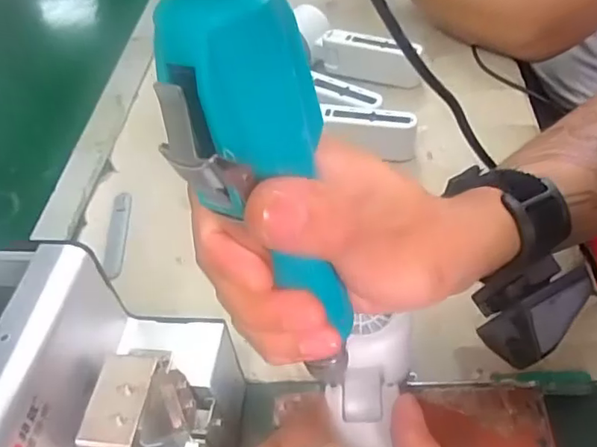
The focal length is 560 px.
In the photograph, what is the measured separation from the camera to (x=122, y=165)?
52.1cm

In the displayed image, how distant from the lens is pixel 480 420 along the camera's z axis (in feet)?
0.955

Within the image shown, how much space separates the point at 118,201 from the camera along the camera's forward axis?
0.492 metres

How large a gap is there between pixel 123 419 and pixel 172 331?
0.209 ft

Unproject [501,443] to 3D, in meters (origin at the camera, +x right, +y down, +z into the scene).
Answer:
(0.104, 0.113, 0.284)

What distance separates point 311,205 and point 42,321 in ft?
0.469

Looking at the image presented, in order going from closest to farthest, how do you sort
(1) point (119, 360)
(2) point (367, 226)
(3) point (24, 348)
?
(2) point (367, 226) → (3) point (24, 348) → (1) point (119, 360)

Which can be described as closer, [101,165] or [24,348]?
[24,348]

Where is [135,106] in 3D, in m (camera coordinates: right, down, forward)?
(-0.170, -0.122, 0.580)

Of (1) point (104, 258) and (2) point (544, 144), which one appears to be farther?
(1) point (104, 258)

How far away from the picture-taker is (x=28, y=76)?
1.642 m

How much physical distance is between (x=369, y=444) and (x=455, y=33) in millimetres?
466

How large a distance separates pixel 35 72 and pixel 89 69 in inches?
6.27

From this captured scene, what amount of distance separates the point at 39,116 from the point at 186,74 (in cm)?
186.4

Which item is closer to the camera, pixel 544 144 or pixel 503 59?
pixel 544 144

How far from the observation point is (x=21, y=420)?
21.9 cm

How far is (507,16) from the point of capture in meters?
0.525

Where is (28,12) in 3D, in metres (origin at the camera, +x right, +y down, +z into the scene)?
(-0.706, -0.554, 1.454)

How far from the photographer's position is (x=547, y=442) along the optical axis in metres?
0.279

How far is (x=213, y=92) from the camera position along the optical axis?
0.474 feet

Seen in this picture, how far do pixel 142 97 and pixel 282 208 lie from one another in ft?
1.546

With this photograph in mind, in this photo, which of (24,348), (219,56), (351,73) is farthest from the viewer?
(351,73)

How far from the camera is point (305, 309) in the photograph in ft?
0.672
